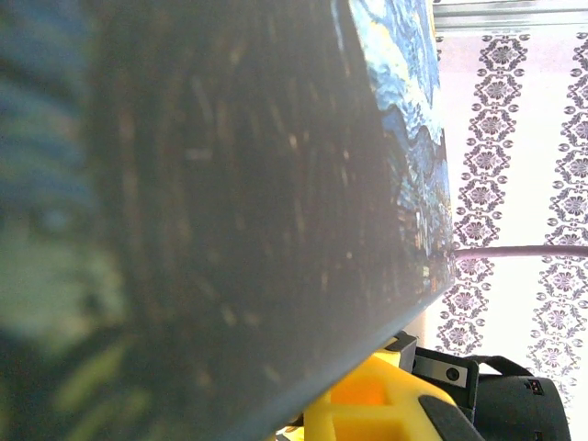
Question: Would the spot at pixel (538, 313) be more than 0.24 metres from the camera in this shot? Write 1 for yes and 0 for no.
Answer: 1

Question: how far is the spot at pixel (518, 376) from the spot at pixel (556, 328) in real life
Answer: Measured in 3D, the distance from the spot at pixel (556, 328) to the spot at pixel (518, 376) is 0.430 metres.

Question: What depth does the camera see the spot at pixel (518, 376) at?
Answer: Along the camera's viewing axis, the spot at pixel (518, 376) is 0.227 metres out.

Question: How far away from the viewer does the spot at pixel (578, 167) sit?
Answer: Judging by eye, the spot at pixel (578, 167) is 0.560 metres from the camera.

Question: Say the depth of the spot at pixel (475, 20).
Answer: The spot at pixel (475, 20) lies at roughly 0.607 metres from the camera.

